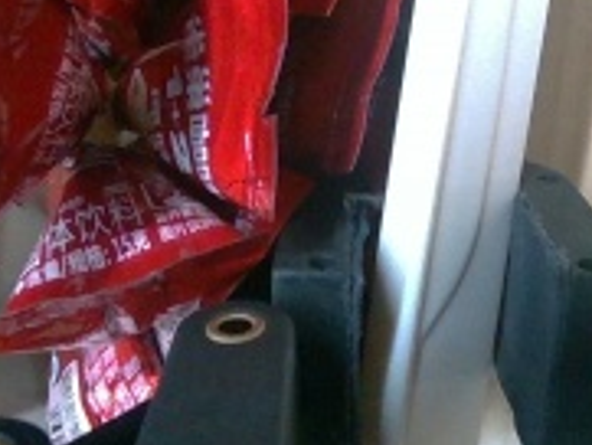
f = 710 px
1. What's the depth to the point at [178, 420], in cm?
6.2
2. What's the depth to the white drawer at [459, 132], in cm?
8.0
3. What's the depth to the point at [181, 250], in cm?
9.2
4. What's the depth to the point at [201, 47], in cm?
9.0
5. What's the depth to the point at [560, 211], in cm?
8.1
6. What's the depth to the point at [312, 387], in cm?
8.0
